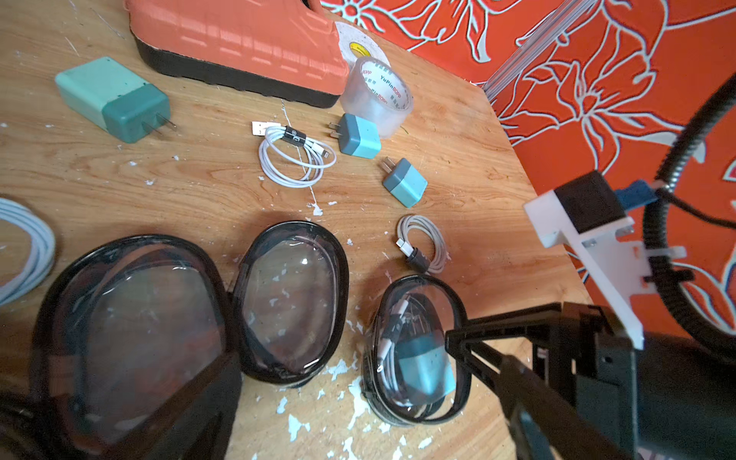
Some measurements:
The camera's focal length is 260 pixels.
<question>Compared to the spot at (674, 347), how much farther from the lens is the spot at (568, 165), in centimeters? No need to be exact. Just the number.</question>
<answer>49</answer>
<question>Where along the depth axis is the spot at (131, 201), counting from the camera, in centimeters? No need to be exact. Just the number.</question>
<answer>18</answer>
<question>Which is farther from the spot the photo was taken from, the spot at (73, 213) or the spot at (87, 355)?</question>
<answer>spot at (73, 213)</answer>
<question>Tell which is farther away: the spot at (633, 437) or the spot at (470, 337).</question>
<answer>spot at (470, 337)</answer>
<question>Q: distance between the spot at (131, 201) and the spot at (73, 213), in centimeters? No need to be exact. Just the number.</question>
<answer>3</answer>
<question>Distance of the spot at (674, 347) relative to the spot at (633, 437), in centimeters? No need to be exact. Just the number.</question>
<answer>5</answer>
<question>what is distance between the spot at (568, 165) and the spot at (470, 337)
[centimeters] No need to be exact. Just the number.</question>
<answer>63</answer>
